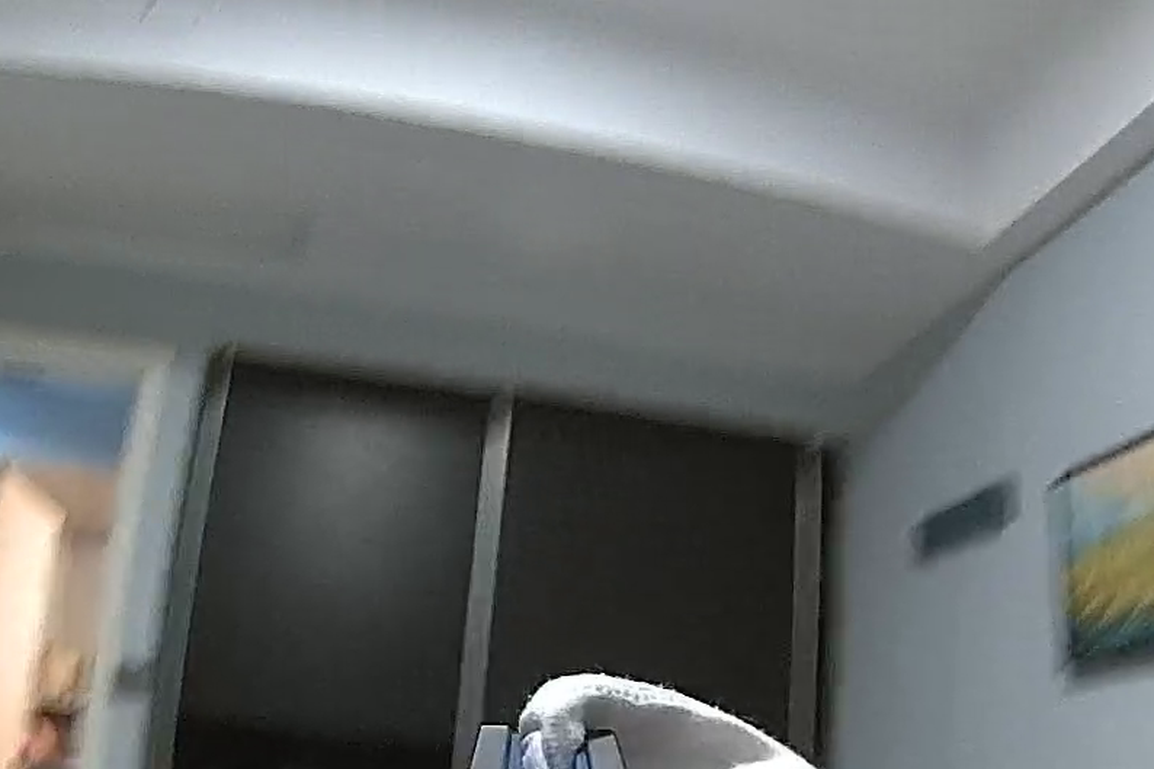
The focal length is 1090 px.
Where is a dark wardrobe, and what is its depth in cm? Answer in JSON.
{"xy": [388, 556], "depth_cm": 258.9}
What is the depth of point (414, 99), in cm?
192.7
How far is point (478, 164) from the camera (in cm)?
208.0
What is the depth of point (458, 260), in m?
2.395
